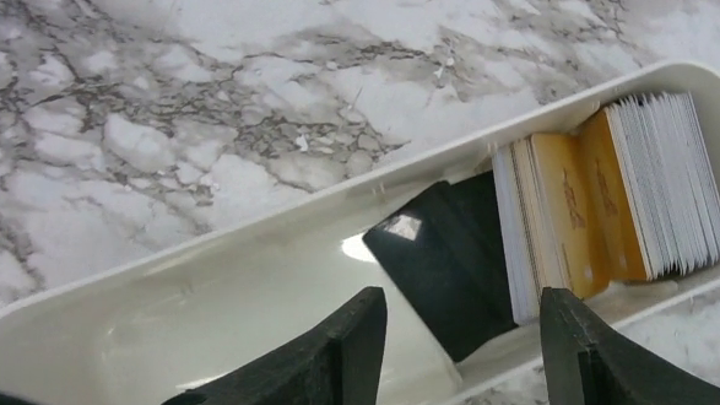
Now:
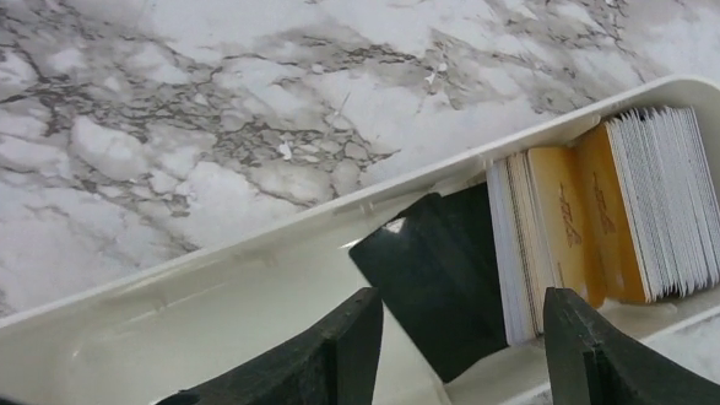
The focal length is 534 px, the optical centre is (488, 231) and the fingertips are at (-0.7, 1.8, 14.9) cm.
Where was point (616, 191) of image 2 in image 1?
[617, 174]
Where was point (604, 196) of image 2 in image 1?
[606, 181]
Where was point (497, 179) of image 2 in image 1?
[502, 165]
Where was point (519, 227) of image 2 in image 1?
[524, 211]
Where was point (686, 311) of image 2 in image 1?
[686, 286]
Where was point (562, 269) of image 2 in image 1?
[566, 250]
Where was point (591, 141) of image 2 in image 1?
[593, 128]
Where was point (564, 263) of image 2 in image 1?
[569, 244]
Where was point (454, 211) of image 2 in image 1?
[463, 198]
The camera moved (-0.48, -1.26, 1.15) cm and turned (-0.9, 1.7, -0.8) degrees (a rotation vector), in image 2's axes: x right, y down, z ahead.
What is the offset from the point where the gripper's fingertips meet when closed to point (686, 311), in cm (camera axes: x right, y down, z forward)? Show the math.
In image 1: (686, 286)
Lens distortion: small
Corrected for the turn = (686, 286) rotated by (0.9, -1.7, 0.8) degrees = (667, 280)
Parallax in y = 280 - 311 = -31 px
Pixels from centre = 280 - 231 = 49 px
Depth = (focal length · move down - pixels from centre · move ahead) / parallax = (534 · (-1.26) - 49 · 1.15) / (-31) = (-672.84 - 56.35) / (-31) = -729.19 / (-31) = 23.5 cm
Right of the camera = (x - centre x) · depth / focal length = (686 - 488) · 23.5 / 534 = 8.7 cm
Down from the camera = (y - centre y) · depth / focal length = (311 - 231) · 23.5 / 534 = 3.5 cm
Offset = (right, down, depth) - fingertips = (8.7, 3.5, 23.5) - (-0.7, 1.8, 14.9) = (9.4, 1.7, 8.6) cm
Is that point where the fingertips would close? no
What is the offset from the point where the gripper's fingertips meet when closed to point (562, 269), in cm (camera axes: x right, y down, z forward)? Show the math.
In image 1: (566, 250)
Lens distortion: small
Corrected for the turn = (566, 250) rotated by (0.9, -1.7, 0.8) degrees = (550, 243)
Parallax in y = 243 - 269 = -26 px
Pixels from centre = 243 - 231 = 12 px
Depth = (focal length · move down - pixels from centre · move ahead) / parallax = (534 · (-1.26) - 12 · 1.15) / (-26) = (-672.84 - 13.8) / (-26) = -686.64 / (-26) = 26.4 cm
Right of the camera = (x - centre x) · depth / focal length = (562 - 488) · 26.4 / 534 = 3.7 cm
Down from the camera = (y - centre y) · depth / focal length = (269 - 231) · 26.4 / 534 = 1.9 cm
Offset = (right, down, depth) - fingertips = (3.7, 1.9, 26.4) - (-0.7, 1.8, 14.9) = (4.4, 0.1, 11.5) cm
Is that point where the fingertips would close? no
